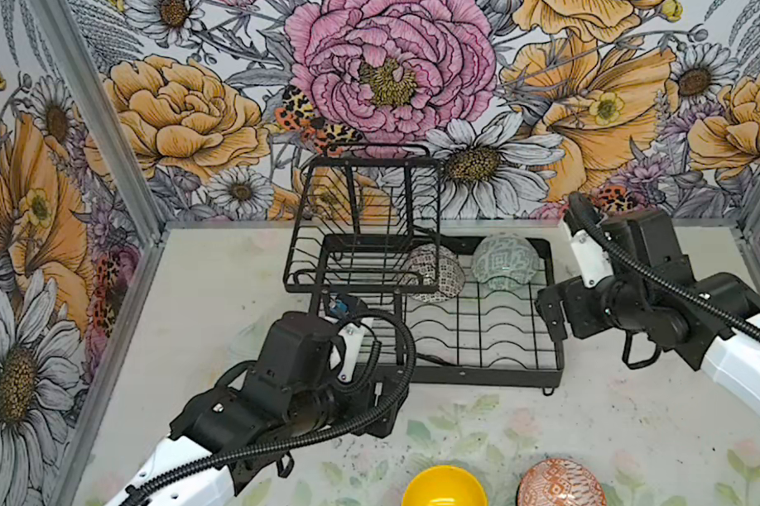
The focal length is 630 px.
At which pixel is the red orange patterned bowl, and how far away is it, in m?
(561, 505), 0.860 m
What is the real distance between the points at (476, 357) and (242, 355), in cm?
38.8
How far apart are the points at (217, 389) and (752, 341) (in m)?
0.462
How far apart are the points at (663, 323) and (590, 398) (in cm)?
46.4
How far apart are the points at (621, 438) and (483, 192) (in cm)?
52.6
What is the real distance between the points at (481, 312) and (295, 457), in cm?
51.0
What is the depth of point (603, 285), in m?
0.700
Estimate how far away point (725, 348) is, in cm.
52.3
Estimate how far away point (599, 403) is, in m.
0.993
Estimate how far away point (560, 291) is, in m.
0.725
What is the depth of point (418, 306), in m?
1.089
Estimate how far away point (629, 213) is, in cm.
64.0
